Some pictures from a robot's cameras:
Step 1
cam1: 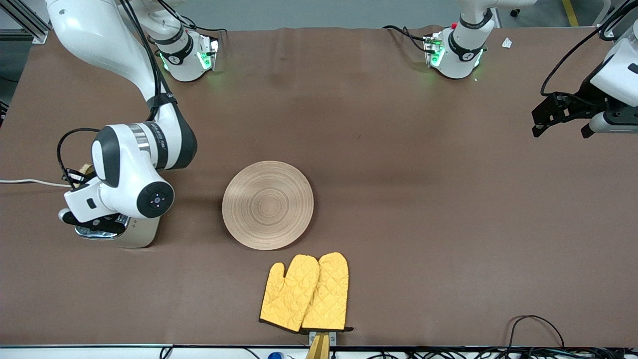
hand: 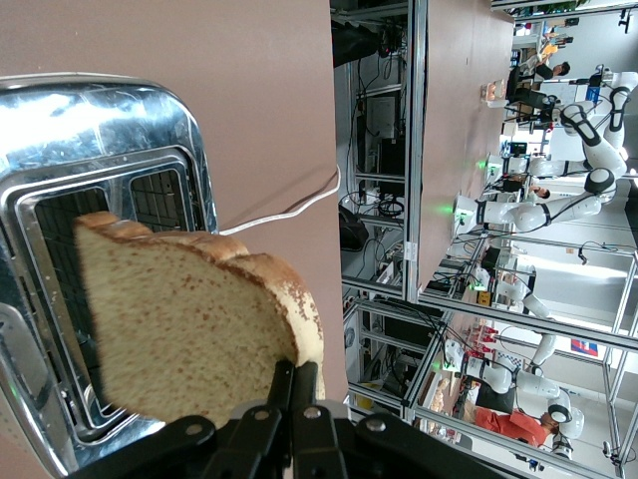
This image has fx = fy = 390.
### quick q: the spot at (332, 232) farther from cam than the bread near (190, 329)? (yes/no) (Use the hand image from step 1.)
Yes.

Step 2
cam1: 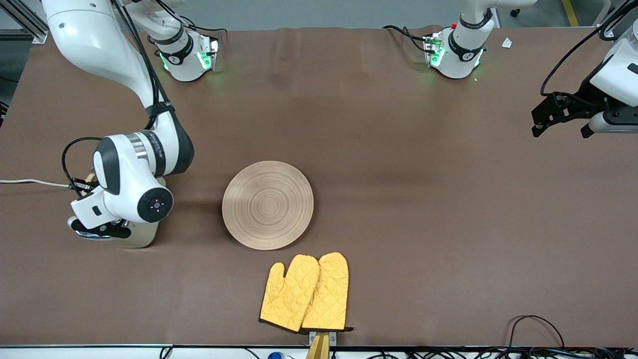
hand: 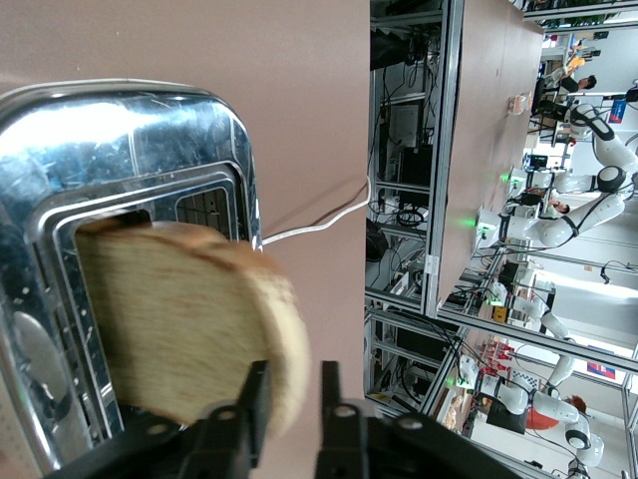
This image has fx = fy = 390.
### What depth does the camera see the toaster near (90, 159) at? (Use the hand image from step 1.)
20.5 cm.

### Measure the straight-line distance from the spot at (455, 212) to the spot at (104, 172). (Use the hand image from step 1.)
191.5 cm.

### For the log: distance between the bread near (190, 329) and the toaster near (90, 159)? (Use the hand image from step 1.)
10.8 cm.

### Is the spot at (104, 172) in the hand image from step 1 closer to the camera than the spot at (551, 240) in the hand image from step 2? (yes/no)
Yes.

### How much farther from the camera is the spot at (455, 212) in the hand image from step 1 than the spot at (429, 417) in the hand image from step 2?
183.7 cm.

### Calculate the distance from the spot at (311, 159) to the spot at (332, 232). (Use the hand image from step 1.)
18.1 cm.

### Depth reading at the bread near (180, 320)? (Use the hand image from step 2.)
17.5 cm.

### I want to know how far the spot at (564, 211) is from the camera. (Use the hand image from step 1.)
190.7 cm.

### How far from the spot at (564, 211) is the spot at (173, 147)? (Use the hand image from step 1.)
211.4 cm.

